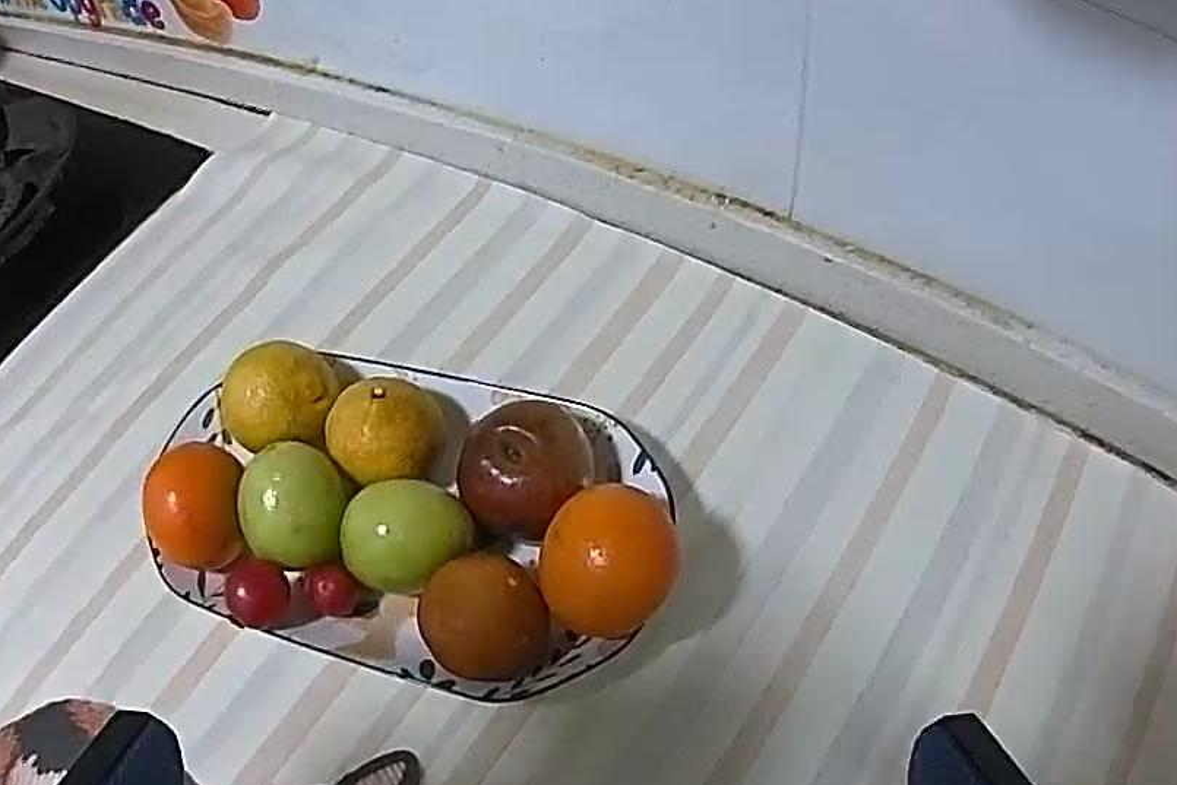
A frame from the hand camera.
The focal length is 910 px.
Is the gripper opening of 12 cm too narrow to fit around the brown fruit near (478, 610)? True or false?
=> false
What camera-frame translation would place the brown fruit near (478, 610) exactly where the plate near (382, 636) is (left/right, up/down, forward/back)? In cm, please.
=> left: 5, then down: 2, then forward: 5
